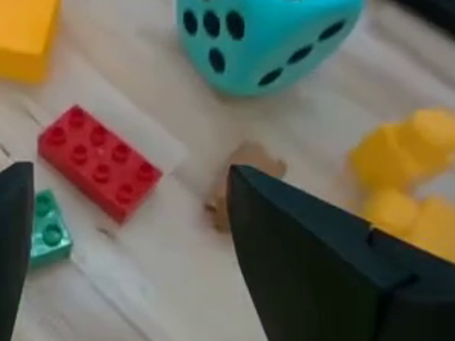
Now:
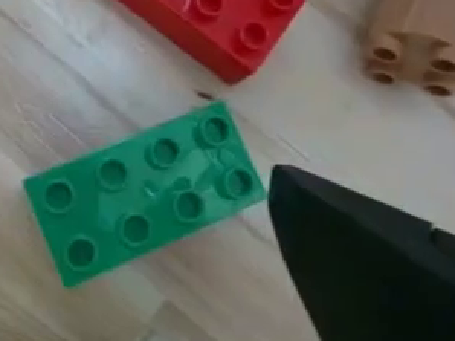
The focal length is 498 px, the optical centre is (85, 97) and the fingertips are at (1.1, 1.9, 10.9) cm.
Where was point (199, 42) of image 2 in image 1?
[97, 194]
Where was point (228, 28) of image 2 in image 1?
[113, 186]
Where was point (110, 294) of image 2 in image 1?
out of view
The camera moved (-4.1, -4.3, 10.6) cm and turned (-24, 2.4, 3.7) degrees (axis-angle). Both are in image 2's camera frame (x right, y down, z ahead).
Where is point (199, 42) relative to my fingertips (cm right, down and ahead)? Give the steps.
Match in image 1: (97, 194)
Lens distortion: small
Without the rotation = (97, 194) rotated by (24, -2.4, -3.7) degrees = (75, -18)
Shift in x = 75 - 199 = -124 px
Pixels from centre = 75 - 85 = -10 px
Depth = (focal length * move right - pixels from centre * move ahead) / shift = (498 * (-4.1) - (-10) * 10.6) / (-124) = (-2041.8 - (-106)) / (-124) = -1935.8 / (-124) = 15.6 cm
Right of the camera = (x - centre x) * depth / focal length = (199 - 85) * 15.6 / 498 = 3.6 cm
Down from the camera = (y - centre y) * depth / focal length = (42 - 97) * 15.6 / 498 = -1.7 cm
From the fingertips = (right, down, depth) - fingertips = (3.6, -1.7, 15.6) - (1.1, 1.9, 10.9) = (2.5, -3.6, 4.7) cm
Would closing now pinch that exact spot? no
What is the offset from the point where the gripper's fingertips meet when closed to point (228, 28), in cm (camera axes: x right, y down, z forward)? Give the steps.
Match in image 1: (113, 186)
Lens distortion: small
Without the rotation = (113, 186) rotated by (24, -2.4, -3.7) degrees = (91, -27)
Shift in x = 91 - 228 = -137 px
Pixels from centre = 91 - 85 = 6 px
Depth = (focal length * move right - pixels from centre * move ahead) / shift = (498 * (-4.1) - 6 * 10.6) / (-137) = (-2041.8 - 63.6) / (-137) = -2105.4 / (-137) = 15.4 cm
Right of the camera = (x - centre x) * depth / focal length = (228 - 85) * 15.4 / 498 = 4.4 cm
Down from the camera = (y - centre y) * depth / focal length = (28 - 97) * 15.4 / 498 = -2.1 cm
From the fingertips = (right, down, depth) - fingertips = (4.4, -2.1, 15.4) - (1.1, 1.9, 10.9) = (3.3, -4.0, 4.5) cm
Would closing now pinch that exact spot? no
